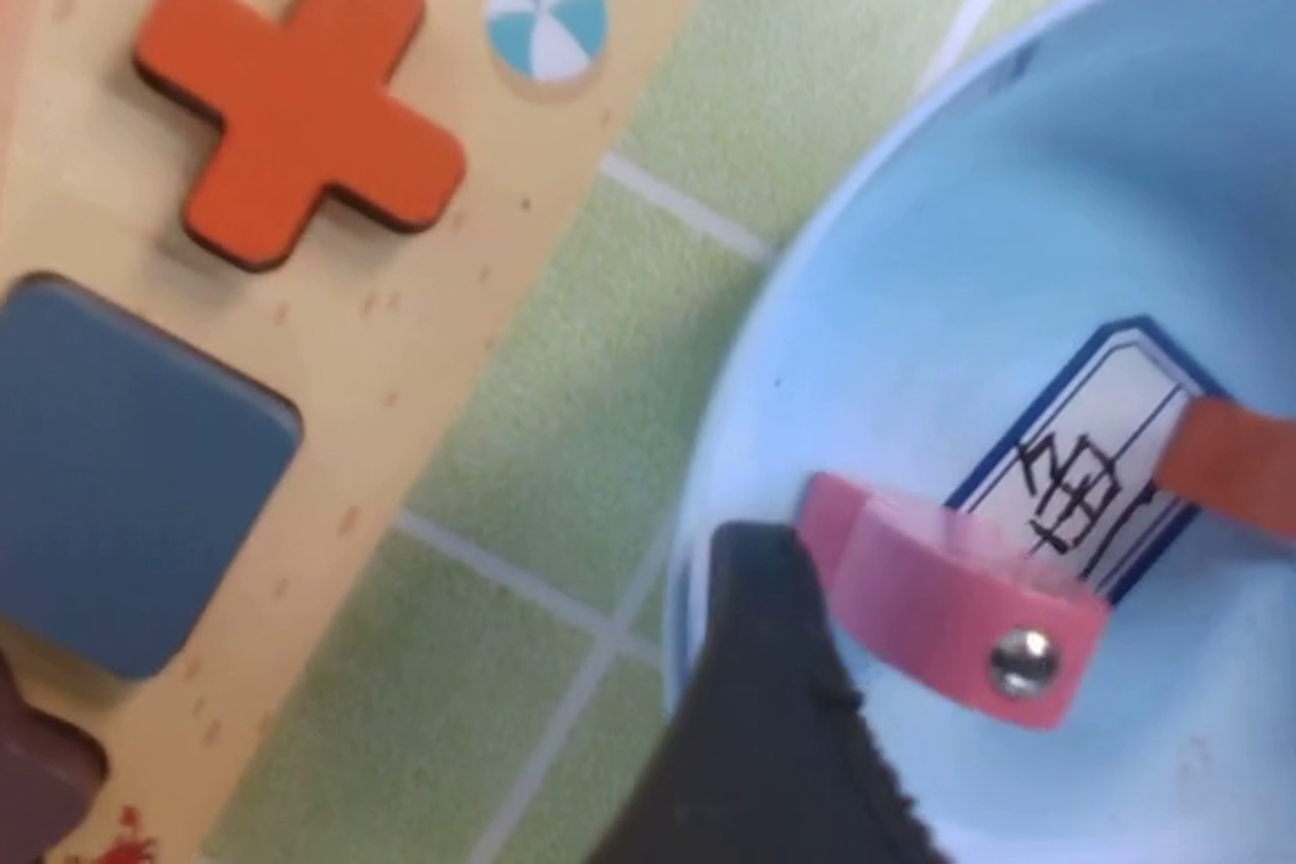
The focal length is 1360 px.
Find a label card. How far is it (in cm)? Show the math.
Location: (1084, 468)
Edges: (1036, 401), (1181, 528)
Size in pixels = √((1181 - 1036)² + (528 - 401)²) = 193 px
Real size ≈ 2.6 cm
Depth = focal length × real size / size in pixels = 1360 × 2.6 / 193 = 18.3 cm
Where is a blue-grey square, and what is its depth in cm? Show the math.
Location: (86, 473)
Edges: (13, 621), (169, 336)
Size in pixels = √((169 - 13)² + (621 - 336)²) = 325 px
Real size ≈ 3.6 cm
Depth = focal length × real size / size in pixels = 1360 × 3.6 / 325 = 15.1 cm
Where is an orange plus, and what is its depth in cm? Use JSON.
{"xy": [298, 99], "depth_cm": 15.5}
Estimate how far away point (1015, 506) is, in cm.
17.0
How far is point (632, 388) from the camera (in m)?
0.170
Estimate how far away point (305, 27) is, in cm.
15.3
